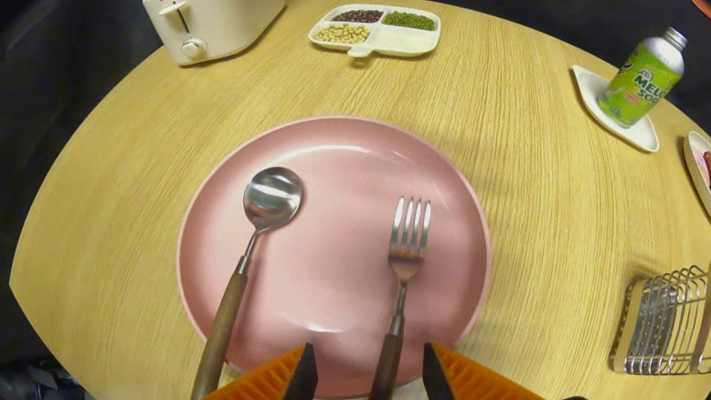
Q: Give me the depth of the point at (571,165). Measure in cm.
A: The depth is 23.8 centimetres.
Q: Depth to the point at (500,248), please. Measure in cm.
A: The camera is 20.5 centimetres from the point at (500,248).
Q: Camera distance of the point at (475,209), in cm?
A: The camera is 19.1 centimetres from the point at (475,209).
